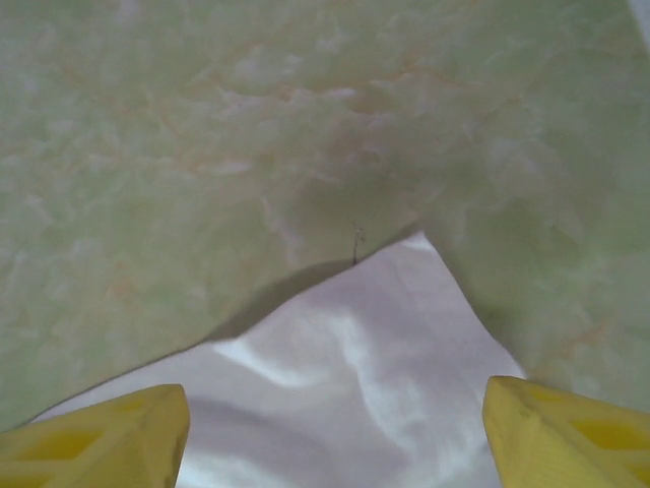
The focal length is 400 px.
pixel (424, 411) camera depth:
18.0 centimeters.
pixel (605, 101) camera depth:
18.3 centimeters.
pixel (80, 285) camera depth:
22.4 centimeters.
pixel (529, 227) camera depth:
18.2 centimeters.
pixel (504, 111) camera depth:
19.1 centimeters.
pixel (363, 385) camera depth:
18.6 centimeters.
